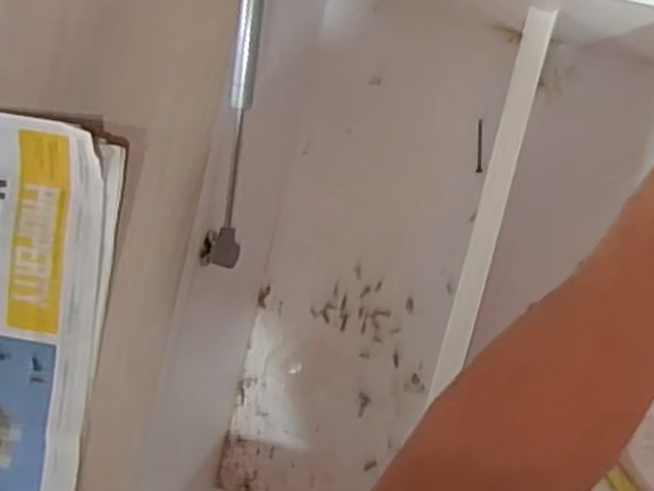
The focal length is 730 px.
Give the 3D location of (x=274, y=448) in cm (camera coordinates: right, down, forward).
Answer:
(-4.7, 19.6, 71.8)

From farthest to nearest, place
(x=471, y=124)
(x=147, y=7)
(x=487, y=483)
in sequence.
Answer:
1. (x=471, y=124)
2. (x=147, y=7)
3. (x=487, y=483)

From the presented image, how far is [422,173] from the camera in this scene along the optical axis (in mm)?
672

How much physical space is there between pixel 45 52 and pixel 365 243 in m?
0.296

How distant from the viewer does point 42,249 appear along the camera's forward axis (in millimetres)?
552

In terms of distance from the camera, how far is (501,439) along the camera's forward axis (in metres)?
0.332

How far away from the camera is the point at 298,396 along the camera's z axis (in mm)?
703

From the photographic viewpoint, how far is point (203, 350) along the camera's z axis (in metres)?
0.586

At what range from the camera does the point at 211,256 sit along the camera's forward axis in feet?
1.834

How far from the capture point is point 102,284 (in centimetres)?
54.2

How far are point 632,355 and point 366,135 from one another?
0.373 metres

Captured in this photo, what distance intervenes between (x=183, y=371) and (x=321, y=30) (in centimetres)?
32.1

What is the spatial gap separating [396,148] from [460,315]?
0.601 ft

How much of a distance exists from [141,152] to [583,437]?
348 mm

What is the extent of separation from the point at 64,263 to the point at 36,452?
0.464 feet

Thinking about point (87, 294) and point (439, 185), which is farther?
point (439, 185)

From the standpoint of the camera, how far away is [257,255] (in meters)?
0.702

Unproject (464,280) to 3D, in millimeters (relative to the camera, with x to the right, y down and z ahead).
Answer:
(110, 27, 567)

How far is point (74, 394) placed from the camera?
1.814 ft

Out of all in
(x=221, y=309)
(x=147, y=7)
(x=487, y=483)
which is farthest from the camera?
(x=221, y=309)

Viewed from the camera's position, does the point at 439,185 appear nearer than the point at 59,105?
No

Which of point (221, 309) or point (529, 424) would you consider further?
point (221, 309)

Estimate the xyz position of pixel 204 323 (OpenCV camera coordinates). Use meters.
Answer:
(-0.089, 0.060, 0.578)
